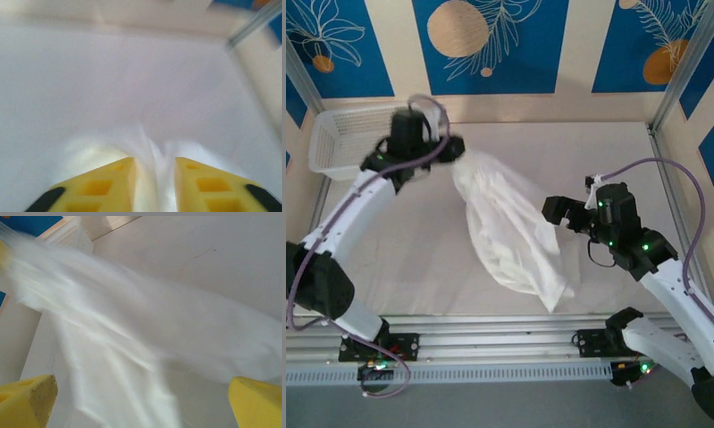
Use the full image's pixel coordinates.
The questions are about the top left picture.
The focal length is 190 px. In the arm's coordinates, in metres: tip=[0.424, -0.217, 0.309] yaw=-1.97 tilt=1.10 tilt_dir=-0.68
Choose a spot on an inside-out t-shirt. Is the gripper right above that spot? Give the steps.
Inside-out t-shirt: at (152, 147)
Going straight down, the gripper lands at: (74, 202)
Gap right in the image ≈ 0.138 m
Gap up in the image ≈ 0.107 m
Image right, in the arm's axes = (cos(yaw), sin(yaw)) = (cos(-1.97), sin(-1.97)) = (-0.389, -0.921)
Image up, in the arm's axes = (-sin(yaw), cos(yaw)) = (0.921, -0.389)
Move = gap right · image right + gap up · image up = 0.138 · (-0.389, -0.921) + 0.107 · (0.921, -0.389) = (0.045, -0.169) m
New position = tip + move = (0.424, -0.217) + (0.045, -0.169) = (0.469, -0.386) m
Length of the move = √(0.045² + (-0.169)²) = 0.175 m
Lined up (within 0.02 m)? 0.175 ≥ 0.02, so no
